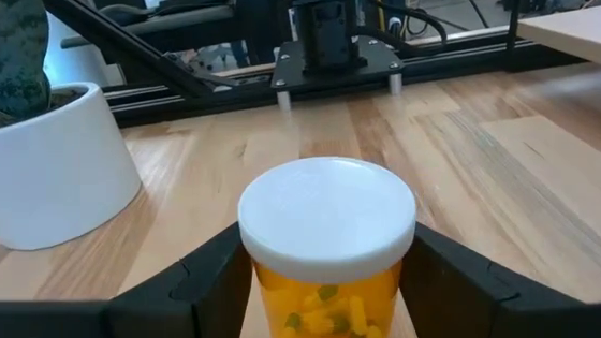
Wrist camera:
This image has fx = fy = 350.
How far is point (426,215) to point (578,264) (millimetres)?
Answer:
Best guess: 63 millimetres.
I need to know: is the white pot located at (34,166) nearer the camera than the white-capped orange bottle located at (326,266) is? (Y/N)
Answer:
N.
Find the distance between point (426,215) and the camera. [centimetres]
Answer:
It's about 18.1 centimetres away.
